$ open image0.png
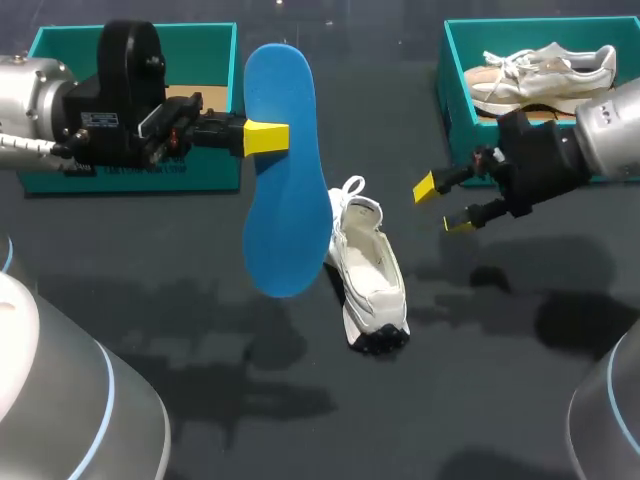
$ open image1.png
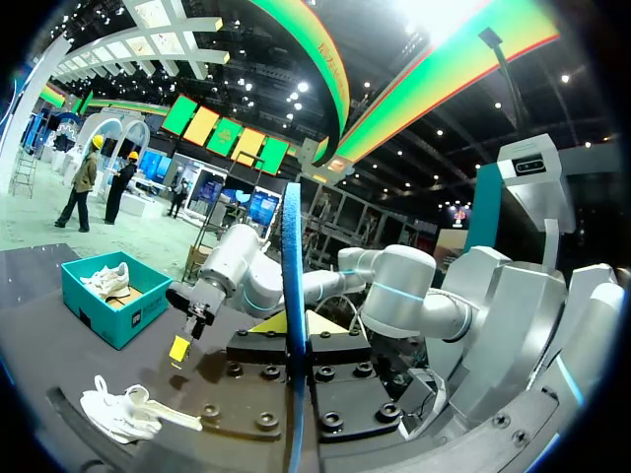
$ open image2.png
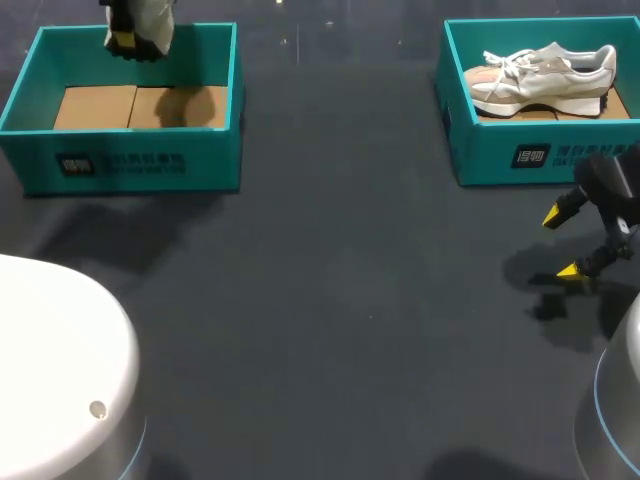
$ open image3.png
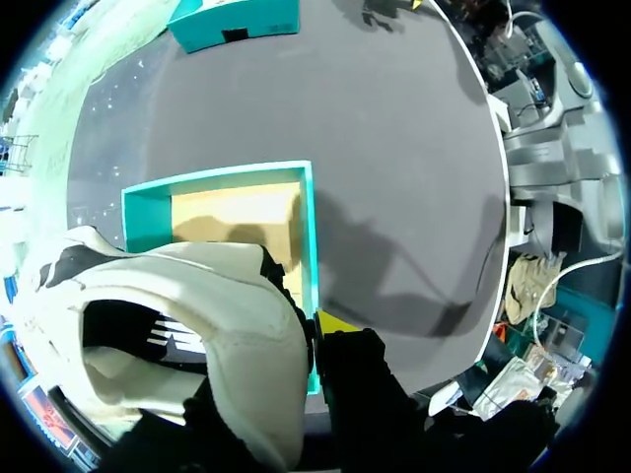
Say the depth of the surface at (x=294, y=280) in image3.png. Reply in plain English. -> The camera depth at the surface at (x=294, y=280) in image3.png is 0.39 m.
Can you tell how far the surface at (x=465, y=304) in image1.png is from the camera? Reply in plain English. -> The estimated depth of the surface at (x=465, y=304) in image1.png from the camera is 0.39 m.
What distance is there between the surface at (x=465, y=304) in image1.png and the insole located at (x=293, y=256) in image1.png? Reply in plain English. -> The distance of the surface at (x=465, y=304) in image1.png from the insole located at (x=293, y=256) in image1.png is about 0.52 m.
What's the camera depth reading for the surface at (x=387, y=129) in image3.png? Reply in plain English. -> The surface at (x=387, y=129) in image3.png is at a depth of 0.38 m.
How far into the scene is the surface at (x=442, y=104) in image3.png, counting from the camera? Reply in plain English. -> The distance from the camera to the surface at (x=442, y=104) in image3.png comes out to 0.37 m.
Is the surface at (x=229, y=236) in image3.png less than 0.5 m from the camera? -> yes
